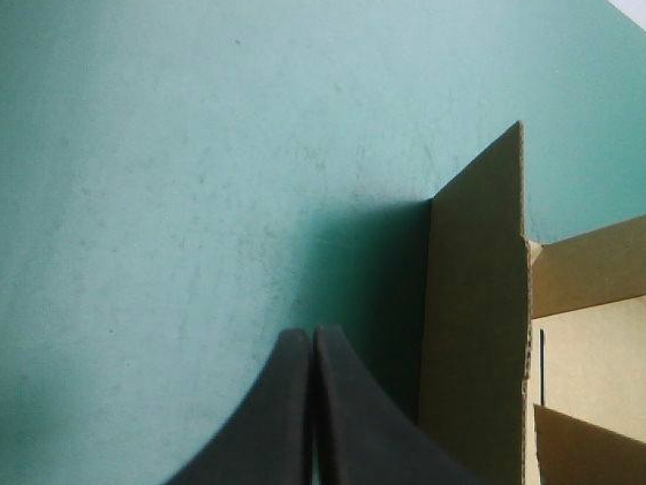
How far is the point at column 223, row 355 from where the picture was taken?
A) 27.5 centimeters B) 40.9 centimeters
A
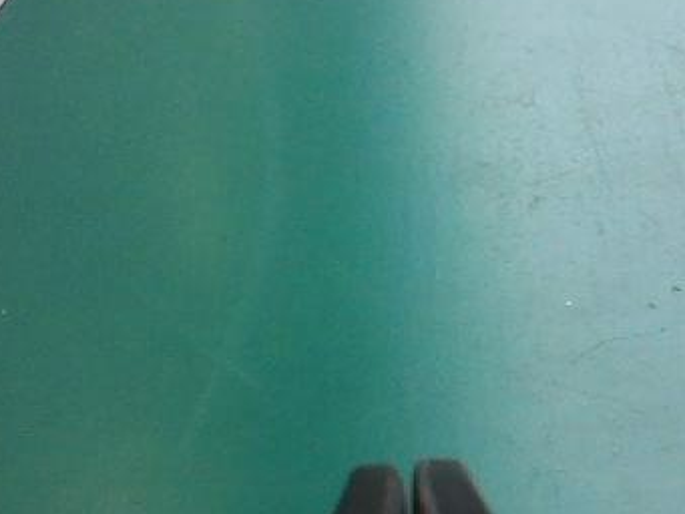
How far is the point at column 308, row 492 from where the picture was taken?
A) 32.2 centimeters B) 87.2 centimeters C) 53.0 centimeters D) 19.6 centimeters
A
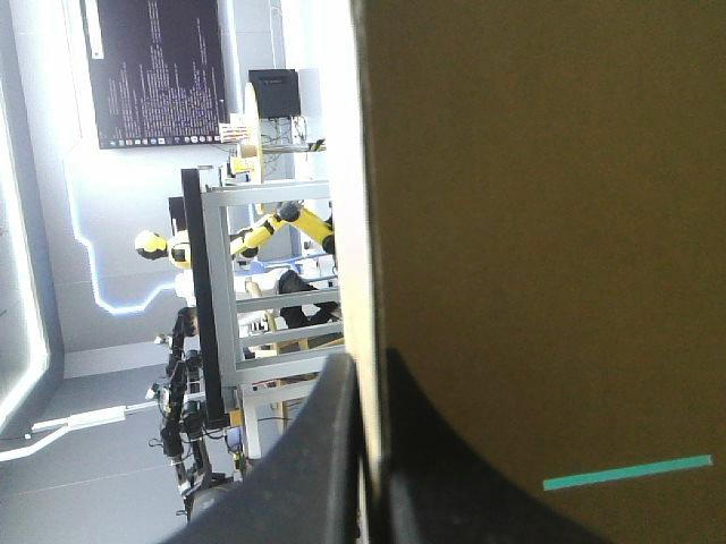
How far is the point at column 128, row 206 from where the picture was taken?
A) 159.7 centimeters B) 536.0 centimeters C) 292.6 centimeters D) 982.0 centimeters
B
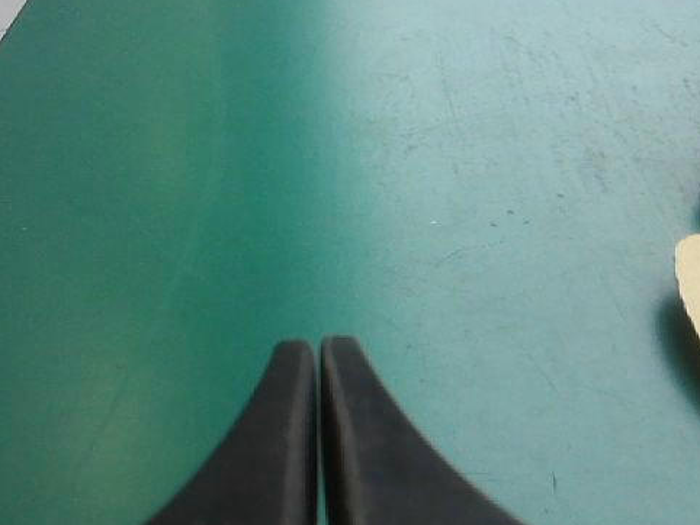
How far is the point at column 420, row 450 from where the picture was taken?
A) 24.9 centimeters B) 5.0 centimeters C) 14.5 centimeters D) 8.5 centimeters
D
